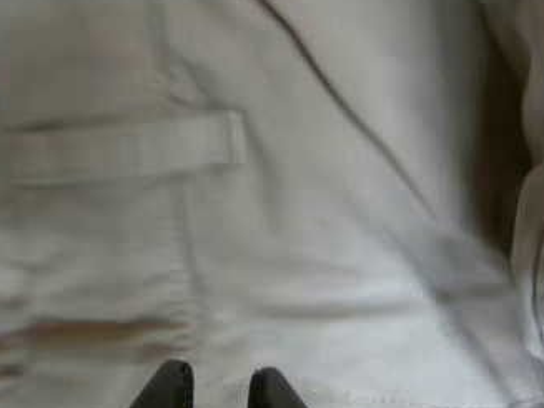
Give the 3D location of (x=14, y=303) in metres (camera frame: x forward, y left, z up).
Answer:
(0.134, 0.066, -0.026)

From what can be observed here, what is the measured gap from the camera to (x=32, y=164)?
13.1 centimetres

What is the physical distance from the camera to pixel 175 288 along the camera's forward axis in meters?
0.143

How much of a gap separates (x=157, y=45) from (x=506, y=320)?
0.395ft

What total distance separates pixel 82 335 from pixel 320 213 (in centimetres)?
7.1

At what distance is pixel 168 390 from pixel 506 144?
0.113m

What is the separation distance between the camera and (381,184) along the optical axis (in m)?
0.144

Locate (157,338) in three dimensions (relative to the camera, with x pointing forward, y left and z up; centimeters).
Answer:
(14.4, 3.1, -3.6)

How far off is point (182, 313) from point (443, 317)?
2.81 inches

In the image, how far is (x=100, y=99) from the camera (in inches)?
5.25

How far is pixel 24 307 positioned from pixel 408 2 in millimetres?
126

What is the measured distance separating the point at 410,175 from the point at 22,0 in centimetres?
10.7

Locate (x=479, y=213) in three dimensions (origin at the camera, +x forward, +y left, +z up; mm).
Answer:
(150, -55, -3)

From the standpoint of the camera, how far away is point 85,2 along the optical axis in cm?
12.9

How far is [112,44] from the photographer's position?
13.2 centimetres

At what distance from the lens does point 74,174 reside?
0.134 metres

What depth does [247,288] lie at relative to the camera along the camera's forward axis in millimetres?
144

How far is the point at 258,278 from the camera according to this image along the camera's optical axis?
0.473ft

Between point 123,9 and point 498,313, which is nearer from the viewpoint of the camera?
point 123,9
